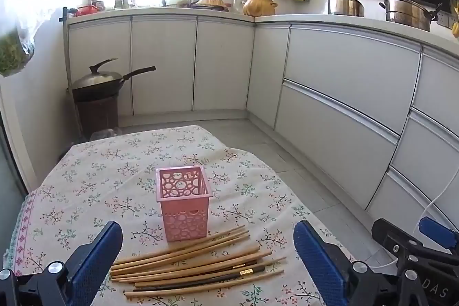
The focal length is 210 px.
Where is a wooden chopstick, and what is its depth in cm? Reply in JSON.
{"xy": [130, 294], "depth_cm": 24.0}
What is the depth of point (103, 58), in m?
1.032
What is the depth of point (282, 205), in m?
0.422
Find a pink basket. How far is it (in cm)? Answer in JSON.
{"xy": [181, 217], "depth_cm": 30.5}
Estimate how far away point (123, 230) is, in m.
0.339
